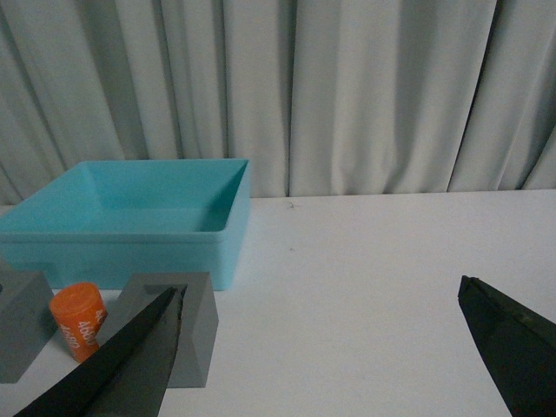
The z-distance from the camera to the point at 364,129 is 25 inches.
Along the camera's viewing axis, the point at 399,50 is 22 inches out.
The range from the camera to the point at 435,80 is 22 inches.
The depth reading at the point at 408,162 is 26 inches.
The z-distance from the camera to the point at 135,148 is 26 inches.
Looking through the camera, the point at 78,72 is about 22 inches away.
